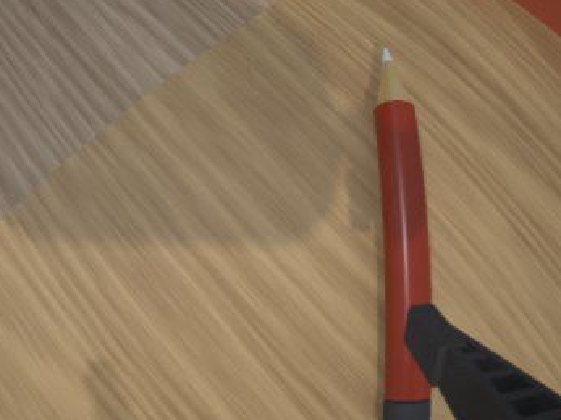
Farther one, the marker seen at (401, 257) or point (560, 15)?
point (560, 15)
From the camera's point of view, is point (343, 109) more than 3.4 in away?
yes
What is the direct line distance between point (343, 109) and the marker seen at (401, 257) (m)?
0.06
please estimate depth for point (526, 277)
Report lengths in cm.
16
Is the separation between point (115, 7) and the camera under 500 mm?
yes
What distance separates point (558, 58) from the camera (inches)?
8
